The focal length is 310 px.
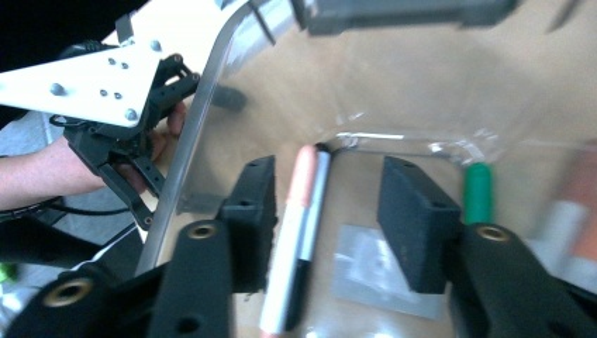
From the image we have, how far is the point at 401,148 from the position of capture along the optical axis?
235 millimetres

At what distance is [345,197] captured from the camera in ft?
0.771

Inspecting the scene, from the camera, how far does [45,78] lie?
0.159 m

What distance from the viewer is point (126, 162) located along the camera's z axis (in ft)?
0.734

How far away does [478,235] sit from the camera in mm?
70

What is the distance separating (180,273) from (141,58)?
17.2cm

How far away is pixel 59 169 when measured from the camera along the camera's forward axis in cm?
25.1

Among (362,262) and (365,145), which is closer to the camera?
(362,262)

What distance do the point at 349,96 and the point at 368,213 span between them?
0.103m

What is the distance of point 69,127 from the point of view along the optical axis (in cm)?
20.2

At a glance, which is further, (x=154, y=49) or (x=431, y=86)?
(x=431, y=86)

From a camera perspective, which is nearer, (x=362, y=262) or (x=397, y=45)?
(x=362, y=262)

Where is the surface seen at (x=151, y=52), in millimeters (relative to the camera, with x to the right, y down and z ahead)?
(-92, -72, 190)

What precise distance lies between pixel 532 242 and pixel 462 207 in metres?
0.044

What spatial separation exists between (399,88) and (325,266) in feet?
0.510

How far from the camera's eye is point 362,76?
0.268 m

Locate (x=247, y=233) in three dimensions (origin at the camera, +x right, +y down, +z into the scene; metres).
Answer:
(-0.013, 0.016, 0.077)

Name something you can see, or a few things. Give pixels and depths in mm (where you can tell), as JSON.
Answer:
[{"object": "marker", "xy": [296, 230], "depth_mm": 207}, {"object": "clear bin", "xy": [233, 42]}]
